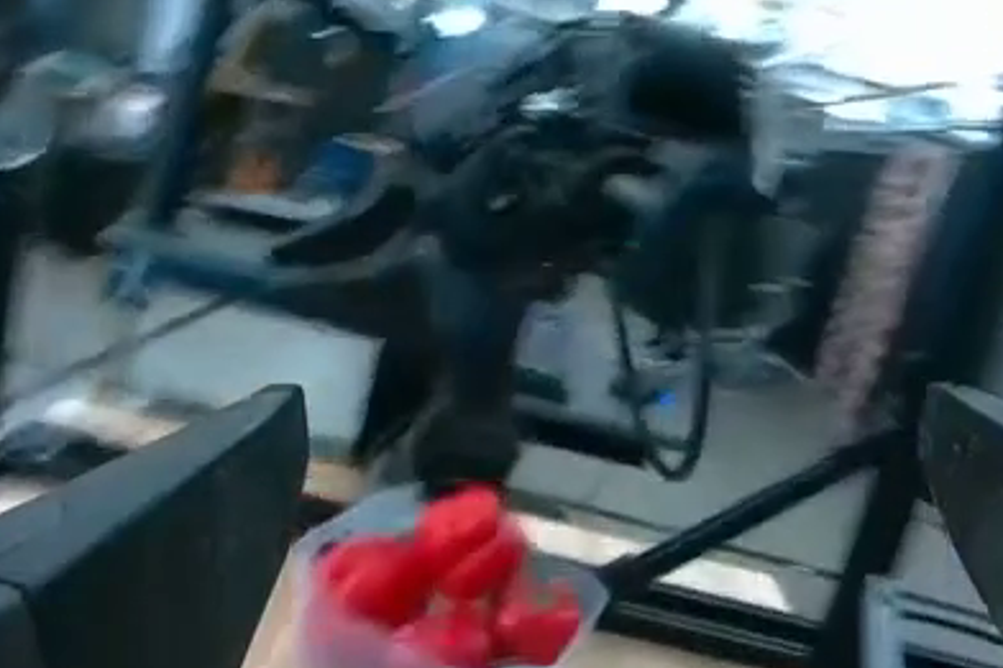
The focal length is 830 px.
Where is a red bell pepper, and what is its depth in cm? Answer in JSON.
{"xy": [541, 612], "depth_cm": 56.8}
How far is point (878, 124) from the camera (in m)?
3.799
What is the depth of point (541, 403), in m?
1.059
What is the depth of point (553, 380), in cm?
110.8
